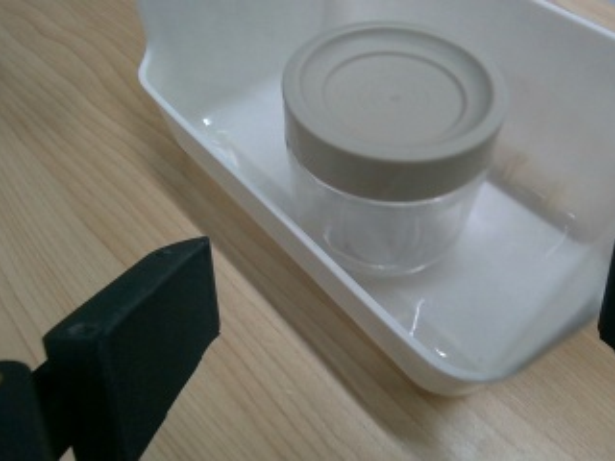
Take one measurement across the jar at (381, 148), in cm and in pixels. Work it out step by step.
True size: about 6.8 cm
Edges: (289, 148), (491, 148)
Apparent size = 491 - 289 = 202 px
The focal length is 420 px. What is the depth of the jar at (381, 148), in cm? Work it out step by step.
Distance = focal length * true size / apparent size = 420 * 6.8 / 202 = 14.1 cm
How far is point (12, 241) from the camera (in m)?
0.20
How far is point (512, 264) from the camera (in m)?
0.21
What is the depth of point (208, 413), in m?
0.17
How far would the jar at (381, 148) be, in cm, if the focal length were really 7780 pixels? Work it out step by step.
Distance = focal length * true size / apparent size = 7780 * 6.8 / 202 = 261.9 cm
